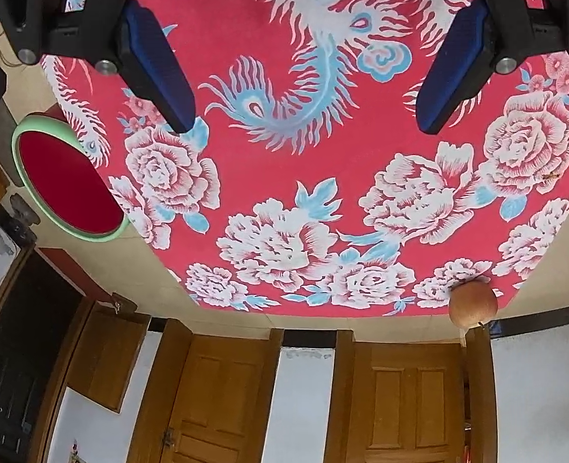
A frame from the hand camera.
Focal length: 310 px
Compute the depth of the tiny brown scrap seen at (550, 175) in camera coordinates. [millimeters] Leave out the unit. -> 215
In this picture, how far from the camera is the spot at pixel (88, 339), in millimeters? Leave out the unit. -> 2270
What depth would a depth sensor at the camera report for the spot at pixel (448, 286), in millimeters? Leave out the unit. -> 387
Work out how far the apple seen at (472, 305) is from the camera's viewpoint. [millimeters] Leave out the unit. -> 337
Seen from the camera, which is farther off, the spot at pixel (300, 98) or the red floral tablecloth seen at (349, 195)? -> red floral tablecloth seen at (349, 195)
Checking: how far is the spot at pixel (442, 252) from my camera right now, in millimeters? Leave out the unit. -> 332
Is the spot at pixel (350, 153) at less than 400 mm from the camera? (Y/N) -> Y
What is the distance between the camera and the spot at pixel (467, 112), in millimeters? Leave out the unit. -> 197
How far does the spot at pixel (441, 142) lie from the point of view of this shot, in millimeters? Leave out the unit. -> 224
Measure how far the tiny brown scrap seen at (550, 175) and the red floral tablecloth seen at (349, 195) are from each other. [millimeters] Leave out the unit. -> 212
